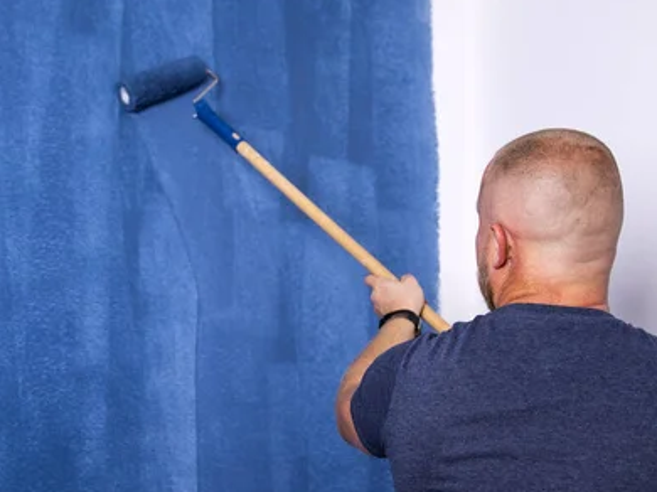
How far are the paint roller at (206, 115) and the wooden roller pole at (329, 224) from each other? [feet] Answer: 0.9 ft
